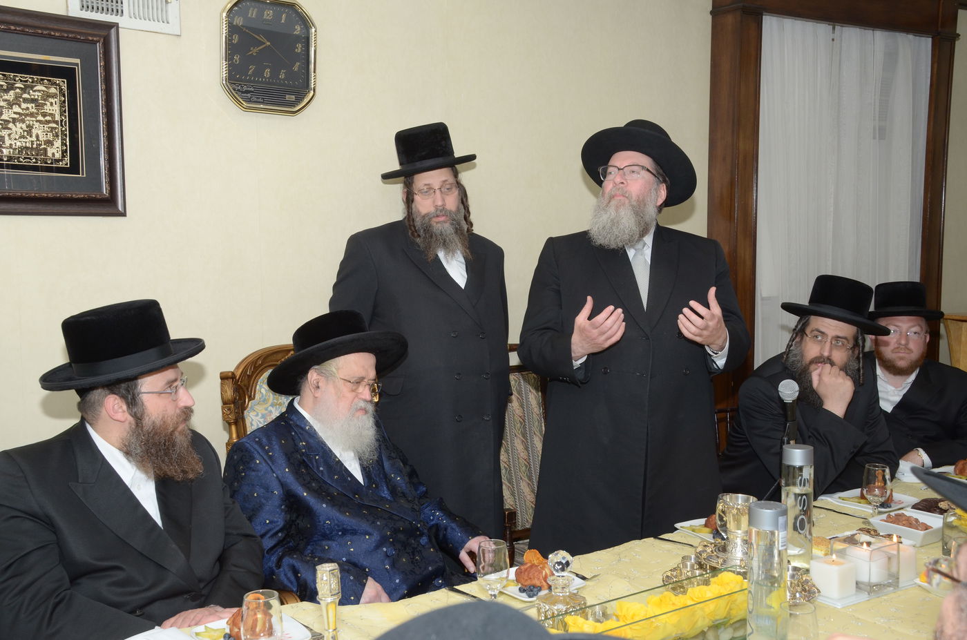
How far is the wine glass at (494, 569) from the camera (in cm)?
214.4
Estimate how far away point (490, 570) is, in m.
2.109
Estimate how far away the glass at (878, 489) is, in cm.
272.6
